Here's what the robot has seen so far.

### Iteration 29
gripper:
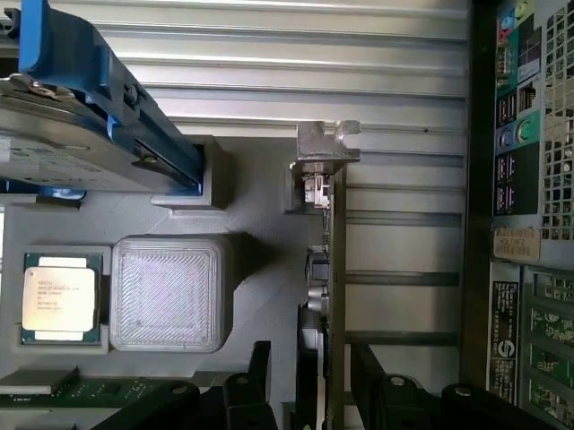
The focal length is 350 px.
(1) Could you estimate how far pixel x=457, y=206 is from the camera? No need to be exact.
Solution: 9 inches
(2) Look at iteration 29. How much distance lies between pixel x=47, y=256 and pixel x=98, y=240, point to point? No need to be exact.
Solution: 1 inch
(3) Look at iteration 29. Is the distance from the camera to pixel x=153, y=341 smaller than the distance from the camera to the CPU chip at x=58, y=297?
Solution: yes

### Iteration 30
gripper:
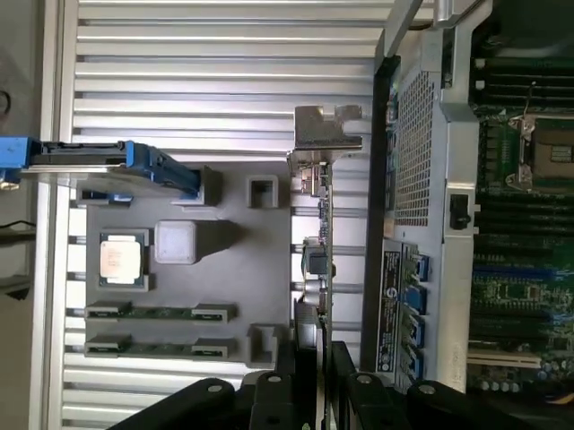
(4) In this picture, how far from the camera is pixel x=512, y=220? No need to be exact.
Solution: 13 inches
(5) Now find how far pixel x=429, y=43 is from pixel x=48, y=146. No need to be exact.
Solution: 10 inches
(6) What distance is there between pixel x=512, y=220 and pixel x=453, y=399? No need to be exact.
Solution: 12 inches
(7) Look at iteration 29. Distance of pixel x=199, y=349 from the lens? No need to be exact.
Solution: 3 inches

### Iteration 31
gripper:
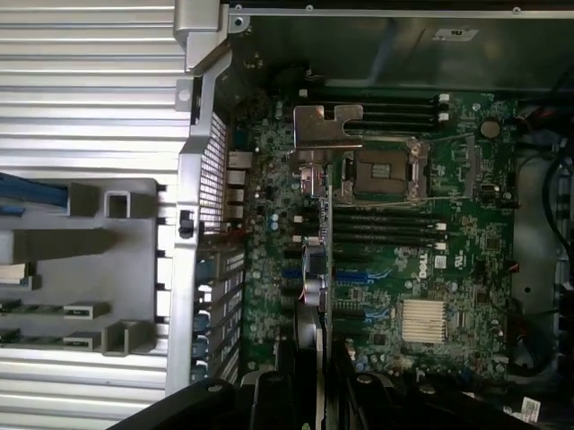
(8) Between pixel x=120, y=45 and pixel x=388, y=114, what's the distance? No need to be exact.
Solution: 13 inches
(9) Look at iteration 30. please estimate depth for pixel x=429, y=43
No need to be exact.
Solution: 8 inches
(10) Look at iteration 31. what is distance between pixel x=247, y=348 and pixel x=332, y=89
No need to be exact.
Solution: 12 inches
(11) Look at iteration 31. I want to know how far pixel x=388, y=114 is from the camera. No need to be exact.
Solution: 15 inches
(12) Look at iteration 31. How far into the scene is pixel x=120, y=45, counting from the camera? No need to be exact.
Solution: 17 inches
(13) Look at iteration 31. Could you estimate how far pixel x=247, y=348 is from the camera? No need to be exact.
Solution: 15 inches
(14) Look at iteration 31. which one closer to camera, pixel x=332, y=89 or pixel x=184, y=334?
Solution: pixel x=184, y=334
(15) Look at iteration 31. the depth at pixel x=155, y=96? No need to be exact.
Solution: 17 inches
